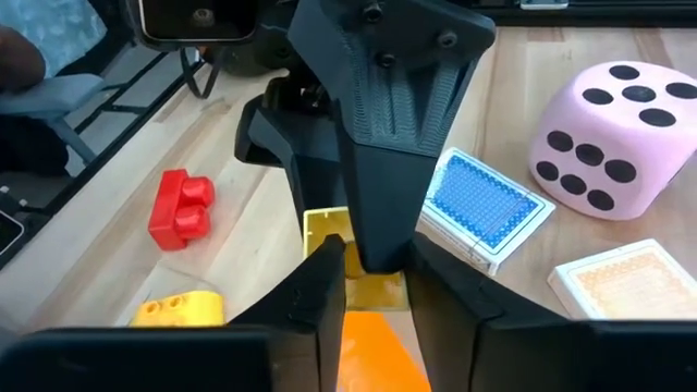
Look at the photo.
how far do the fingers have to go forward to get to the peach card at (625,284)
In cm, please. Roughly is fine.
8 cm.

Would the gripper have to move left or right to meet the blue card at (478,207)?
Right.

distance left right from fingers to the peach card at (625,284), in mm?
150 mm to the right.

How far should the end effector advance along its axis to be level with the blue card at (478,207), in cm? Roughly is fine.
14 cm.

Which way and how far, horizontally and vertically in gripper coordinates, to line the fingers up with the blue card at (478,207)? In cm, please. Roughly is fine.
8 cm to the right, 4 cm down.

